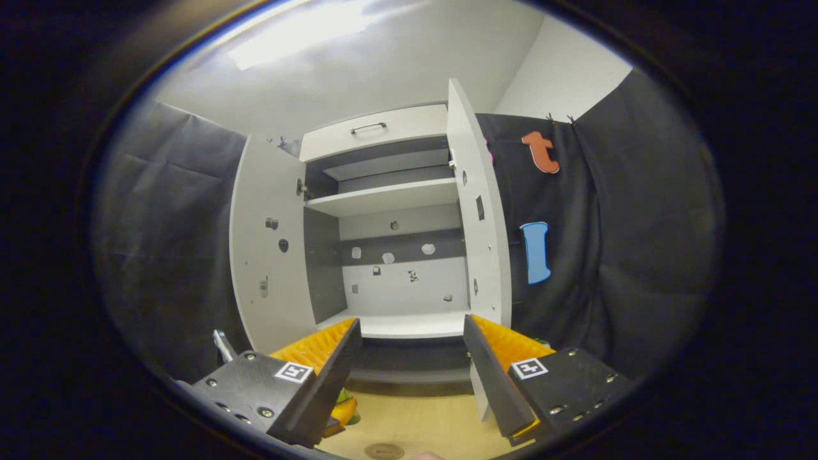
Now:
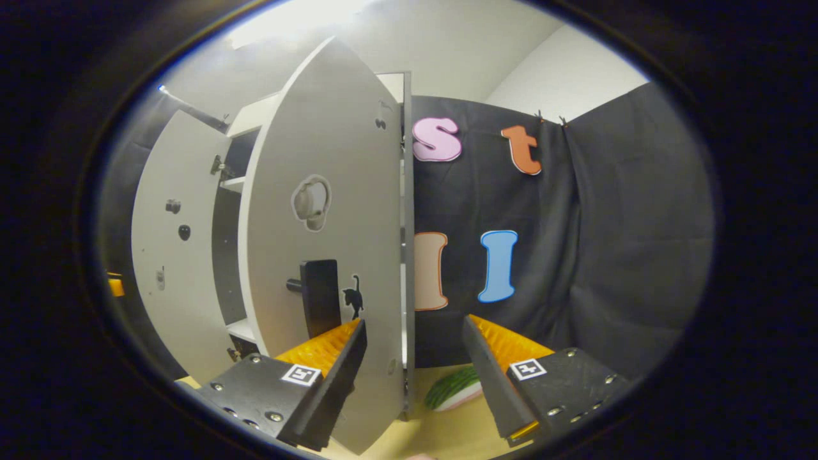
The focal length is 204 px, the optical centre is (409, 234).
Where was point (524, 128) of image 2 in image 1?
[540, 132]
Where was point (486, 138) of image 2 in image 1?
[511, 147]
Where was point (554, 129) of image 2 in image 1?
[565, 128]
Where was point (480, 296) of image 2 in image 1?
[525, 279]
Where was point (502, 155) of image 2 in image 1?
[526, 159]
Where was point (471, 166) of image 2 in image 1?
[502, 171]
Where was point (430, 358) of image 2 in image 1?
hidden
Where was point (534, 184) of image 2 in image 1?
[556, 181]
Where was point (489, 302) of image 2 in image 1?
[532, 284]
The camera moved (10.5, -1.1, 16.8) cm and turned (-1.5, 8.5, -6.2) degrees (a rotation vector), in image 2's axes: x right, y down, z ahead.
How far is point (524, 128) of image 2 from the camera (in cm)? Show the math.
Match in image 1: (540, 132)
Lens distortion: too large to triangulate
Depth by eye ≈ 74.3 cm
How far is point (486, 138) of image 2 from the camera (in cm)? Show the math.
Match in image 1: (511, 147)
Lens distortion: too large to triangulate
Depth by eye ≈ 73.2 cm
